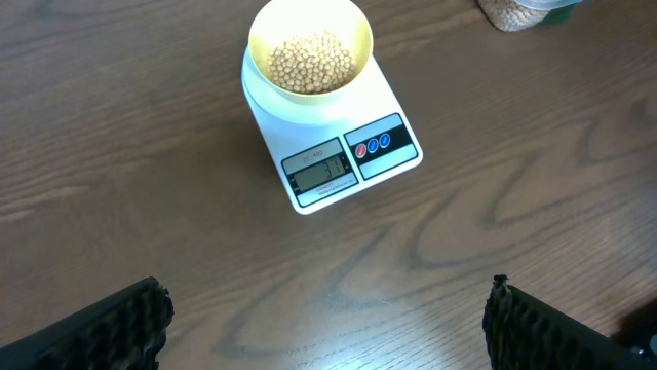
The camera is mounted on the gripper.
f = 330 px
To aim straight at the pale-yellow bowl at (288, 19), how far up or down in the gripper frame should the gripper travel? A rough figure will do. Up by 75mm
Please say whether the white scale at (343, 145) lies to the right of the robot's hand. Yes
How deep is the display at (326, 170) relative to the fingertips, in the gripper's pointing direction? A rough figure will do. Approx. 253mm
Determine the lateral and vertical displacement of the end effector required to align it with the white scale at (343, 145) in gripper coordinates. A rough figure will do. Right by 13mm, down by 47mm
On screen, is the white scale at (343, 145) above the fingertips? Yes
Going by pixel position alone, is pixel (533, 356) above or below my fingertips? Below
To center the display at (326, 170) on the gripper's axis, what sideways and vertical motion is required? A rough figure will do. Left by 4mm, down by 69mm
